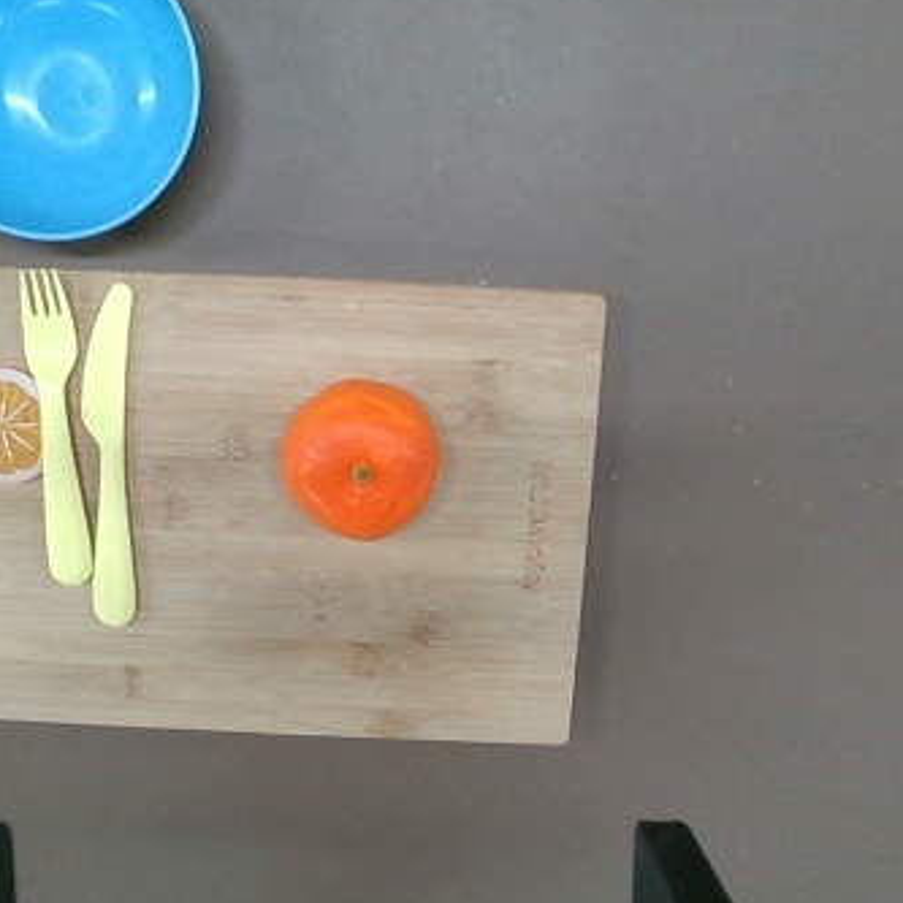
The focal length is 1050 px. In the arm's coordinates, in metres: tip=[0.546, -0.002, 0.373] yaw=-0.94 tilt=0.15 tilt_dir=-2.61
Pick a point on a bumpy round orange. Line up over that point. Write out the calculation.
Bumpy round orange: pixel (364, 443)
Going straight down, the gripper lands at: (380, 423)
Gap right in the image ≈ -0.008 m
Gap up in the image ≈ -0.009 m
Image right, in the arm's axes = (cos(yaw), sin(yaw)) = (cos(-0.94), sin(-0.94)) = (0.590, -0.808)
Image up, in the arm's axes = (-sin(yaw), cos(yaw)) = (0.808, 0.590)
Move = gap right × image right + gap up × image up = -0.008 × (0.590, -0.808) + (-0.009) × (0.808, 0.590) = (-0.012, 0.001) m
Goal = tip + move = (0.546, -0.002) + (-0.012, 0.001) = (0.534, -0.001) m
Length of the move = √((-0.012)² + 0.001²) = 0.012 m
Lined up before the move (within 0.02 m)? 0.012 < 0.02, so yes
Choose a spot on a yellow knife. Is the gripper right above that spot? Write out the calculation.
Yellow knife: pixel (109, 340)
Going straight down, the gripper lands at: (380, 423)
Gap right in the image ≈ -0.135 m
Gap up in the image ≈ 0.033 m
Image right, in the arm's axes = (cos(yaw), sin(yaw)) = (cos(-0.94), sin(-0.94)) = (0.590, -0.808)
Image up, in the arm's axes = (-sin(yaw), cos(yaw)) = (0.808, 0.590)
Move = gap right × image right + gap up × image up = -0.135 × (0.590, -0.808) + 0.033 × (0.808, 0.590) = (-0.053, 0.129) m
Goal = tip + move = (0.546, -0.002) + (-0.053, 0.129) = (0.493, 0.127) m
Length of the move = √((-0.053)² + 0.129²) = 0.139 m
Lined up (within 0.02 m)? 0.139 ≥ 0.02, so no
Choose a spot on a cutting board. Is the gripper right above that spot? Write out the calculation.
Cutting board: pixel (280, 627)
Going straight down, the gripper lands at: (380, 423)
Gap right in the image ≈ -0.057 m
Gap up in the image ≈ -0.119 m
Image right, in the arm's axes = (cos(yaw), sin(yaw)) = (cos(-0.94), sin(-0.94)) = (0.590, -0.808)
Image up, in the arm's axes = (-sin(yaw), cos(yaw)) = (0.808, 0.590)
Move = gap right × image right + gap up × image up = -0.057 × (0.590, -0.808) + (-0.119) × (0.808, 0.590) = (-0.130, -0.024) m
Goal = tip + move = (0.546, -0.002) + (-0.130, -0.024) = (0.416, -0.026) m
Length of the move = √((-0.130)² + (-0.024)²) = 0.132 m
Lined up (within 0.02 m)? 0.132 ≥ 0.02, so no
